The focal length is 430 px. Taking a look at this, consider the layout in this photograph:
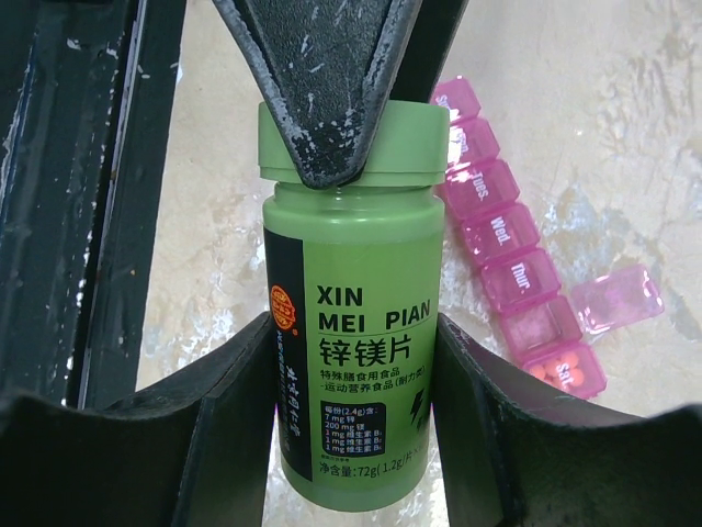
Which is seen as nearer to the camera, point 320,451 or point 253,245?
point 320,451

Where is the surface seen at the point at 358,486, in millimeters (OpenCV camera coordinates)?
(0, 61, 122)

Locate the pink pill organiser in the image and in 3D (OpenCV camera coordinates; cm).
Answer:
(516, 275), at (8.7, 0.3, 23.9)

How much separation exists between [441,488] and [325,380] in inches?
6.81

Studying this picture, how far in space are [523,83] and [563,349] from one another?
0.568 ft

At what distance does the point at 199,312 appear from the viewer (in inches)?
10.55

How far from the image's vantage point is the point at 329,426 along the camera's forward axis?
115mm

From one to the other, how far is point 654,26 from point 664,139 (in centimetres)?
8.1

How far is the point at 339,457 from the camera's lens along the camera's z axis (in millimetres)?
118

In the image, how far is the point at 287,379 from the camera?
118 mm

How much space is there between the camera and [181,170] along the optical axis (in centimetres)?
28.5

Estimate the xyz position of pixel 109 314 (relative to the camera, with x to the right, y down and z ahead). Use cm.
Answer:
(-16.6, 2.9, 28.3)

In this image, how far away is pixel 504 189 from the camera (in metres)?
0.248

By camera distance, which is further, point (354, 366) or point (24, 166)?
point (24, 166)

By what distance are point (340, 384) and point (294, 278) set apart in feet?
0.098

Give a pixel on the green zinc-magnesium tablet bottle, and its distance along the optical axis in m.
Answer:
(351,253), 0.098 m

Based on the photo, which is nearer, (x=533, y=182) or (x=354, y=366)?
(x=354, y=366)

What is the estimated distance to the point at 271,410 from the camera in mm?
125

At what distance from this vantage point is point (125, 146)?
0.970ft
